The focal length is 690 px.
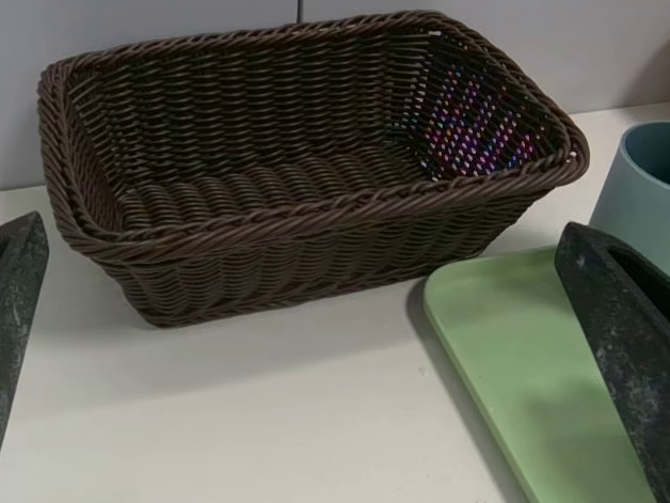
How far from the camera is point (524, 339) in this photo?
41.9 cm

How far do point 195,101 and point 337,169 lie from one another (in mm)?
118

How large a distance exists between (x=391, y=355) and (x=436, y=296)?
0.05m

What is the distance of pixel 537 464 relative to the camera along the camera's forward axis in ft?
1.17

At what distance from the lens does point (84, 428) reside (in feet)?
1.15

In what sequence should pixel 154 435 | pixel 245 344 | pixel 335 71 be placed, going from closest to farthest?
pixel 154 435 → pixel 245 344 → pixel 335 71

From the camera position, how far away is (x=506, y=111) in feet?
1.49

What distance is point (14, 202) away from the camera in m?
0.49

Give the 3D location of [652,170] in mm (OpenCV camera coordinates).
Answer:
(180, -46, 421)

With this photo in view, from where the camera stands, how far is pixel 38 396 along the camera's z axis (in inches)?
14.29

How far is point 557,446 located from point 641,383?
0.28 m

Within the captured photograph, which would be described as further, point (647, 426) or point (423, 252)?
point (423, 252)

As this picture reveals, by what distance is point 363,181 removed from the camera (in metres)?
0.52

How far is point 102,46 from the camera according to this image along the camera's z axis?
0.45 m

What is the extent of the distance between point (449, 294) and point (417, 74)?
0.580 ft

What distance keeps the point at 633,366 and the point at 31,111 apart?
453 mm

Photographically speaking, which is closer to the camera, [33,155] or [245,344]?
[245,344]

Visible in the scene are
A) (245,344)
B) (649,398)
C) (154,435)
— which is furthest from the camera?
(245,344)

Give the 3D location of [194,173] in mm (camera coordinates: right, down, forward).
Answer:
(-105, -58, 503)

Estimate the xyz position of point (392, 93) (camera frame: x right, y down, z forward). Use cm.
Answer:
(4.1, -11.9, 53.1)

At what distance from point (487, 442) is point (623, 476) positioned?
0.215 feet

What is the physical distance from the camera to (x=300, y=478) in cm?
34.2
